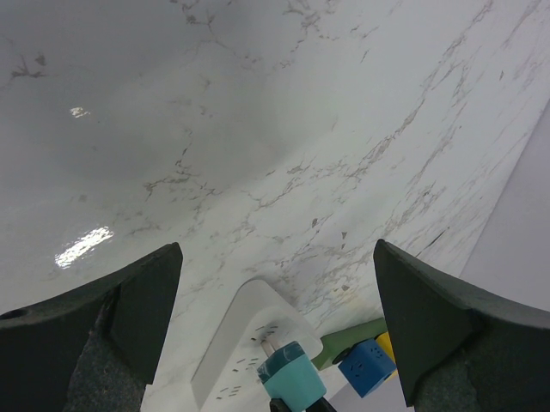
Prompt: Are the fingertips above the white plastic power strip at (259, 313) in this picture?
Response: yes

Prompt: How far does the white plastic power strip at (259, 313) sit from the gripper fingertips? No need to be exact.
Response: 0.13 meters

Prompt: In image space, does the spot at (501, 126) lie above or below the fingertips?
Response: above

